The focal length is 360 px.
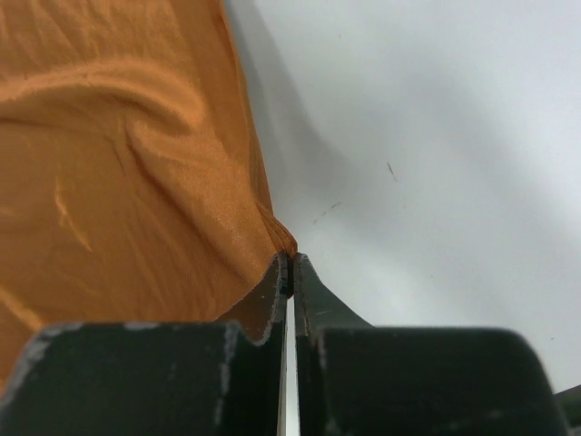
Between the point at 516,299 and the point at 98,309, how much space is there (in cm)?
30.2

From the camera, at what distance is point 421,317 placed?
244 mm

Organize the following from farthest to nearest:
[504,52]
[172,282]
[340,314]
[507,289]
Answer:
[172,282] > [507,289] > [504,52] > [340,314]

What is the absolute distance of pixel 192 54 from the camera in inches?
9.04

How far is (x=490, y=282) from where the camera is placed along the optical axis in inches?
8.89

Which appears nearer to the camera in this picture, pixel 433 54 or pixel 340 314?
pixel 340 314

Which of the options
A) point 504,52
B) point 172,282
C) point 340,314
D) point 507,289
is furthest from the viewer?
point 172,282

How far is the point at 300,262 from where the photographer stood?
129 mm

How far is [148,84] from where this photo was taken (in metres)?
0.237

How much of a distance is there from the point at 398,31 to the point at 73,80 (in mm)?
215

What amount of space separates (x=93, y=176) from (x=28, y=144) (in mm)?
54

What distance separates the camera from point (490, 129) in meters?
0.210

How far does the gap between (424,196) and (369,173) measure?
38mm

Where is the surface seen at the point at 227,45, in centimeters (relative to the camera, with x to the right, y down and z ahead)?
(-3.8, -10.6, 22.7)

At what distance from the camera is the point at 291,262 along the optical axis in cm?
13.3

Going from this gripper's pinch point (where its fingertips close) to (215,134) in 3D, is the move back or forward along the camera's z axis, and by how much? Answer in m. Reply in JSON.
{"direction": "forward", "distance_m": 0.086}

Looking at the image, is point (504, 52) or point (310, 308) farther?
point (504, 52)

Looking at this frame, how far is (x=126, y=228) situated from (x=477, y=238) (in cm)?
24.5

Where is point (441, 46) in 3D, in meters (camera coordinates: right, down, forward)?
(0.092, -0.098, 0.211)

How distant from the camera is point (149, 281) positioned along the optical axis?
26.9 cm

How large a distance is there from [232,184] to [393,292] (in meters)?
0.134

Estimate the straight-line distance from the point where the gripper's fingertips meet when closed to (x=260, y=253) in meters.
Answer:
0.090

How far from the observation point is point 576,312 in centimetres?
21.4

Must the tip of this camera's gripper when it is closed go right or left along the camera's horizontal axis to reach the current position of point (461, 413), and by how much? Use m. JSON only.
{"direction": "right", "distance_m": 0.016}

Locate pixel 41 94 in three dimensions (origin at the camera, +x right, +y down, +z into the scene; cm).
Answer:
(-17.0, -8.2, 24.9)

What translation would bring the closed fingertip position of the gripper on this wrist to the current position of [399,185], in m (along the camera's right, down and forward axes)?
(0.075, -0.034, 0.083)

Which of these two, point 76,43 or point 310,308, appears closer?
point 310,308
